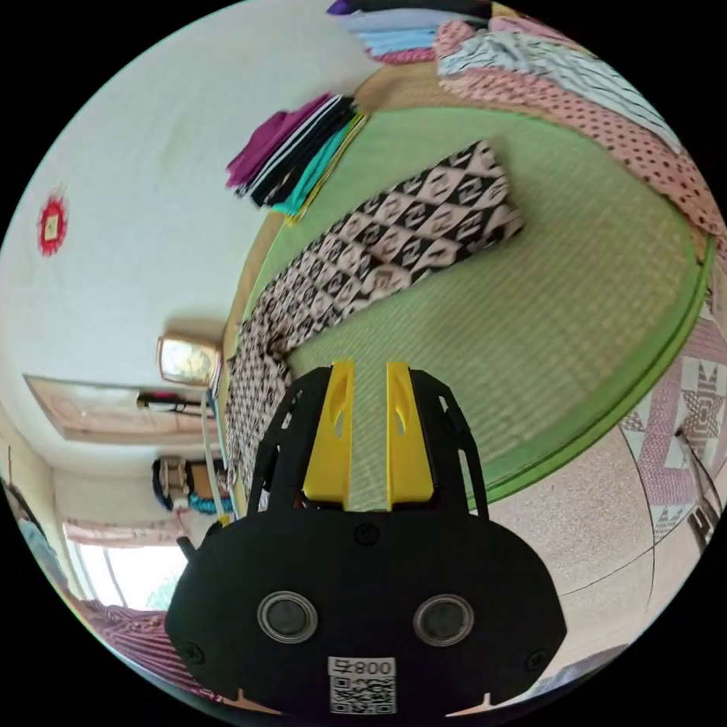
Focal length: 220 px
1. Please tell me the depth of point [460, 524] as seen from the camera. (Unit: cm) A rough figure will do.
The camera is 4 cm from point [460, 524].
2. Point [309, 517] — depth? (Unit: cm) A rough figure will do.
Depth: 5 cm.
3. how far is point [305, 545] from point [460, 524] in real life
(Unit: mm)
It comes to 40 mm.
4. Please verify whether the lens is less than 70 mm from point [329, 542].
Yes.
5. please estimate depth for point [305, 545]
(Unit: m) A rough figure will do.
About 0.04 m.
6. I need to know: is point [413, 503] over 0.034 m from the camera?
Yes.
